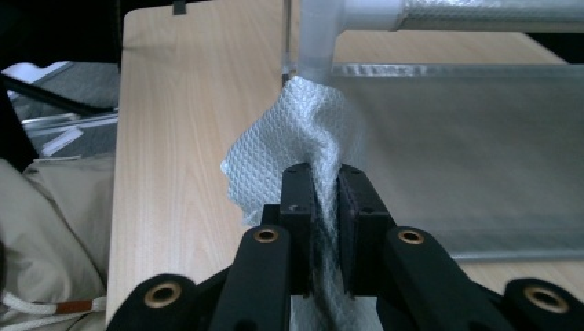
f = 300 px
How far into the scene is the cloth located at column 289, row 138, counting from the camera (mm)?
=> about 98 millimeters
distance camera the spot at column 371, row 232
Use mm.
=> about 70 millimeters
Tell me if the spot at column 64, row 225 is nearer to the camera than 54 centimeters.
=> yes
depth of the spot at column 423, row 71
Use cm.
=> about 39.6 centimeters
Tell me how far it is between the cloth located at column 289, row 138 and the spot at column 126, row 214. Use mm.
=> about 227 millimeters
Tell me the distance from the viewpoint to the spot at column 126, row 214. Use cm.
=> about 26.4 centimeters
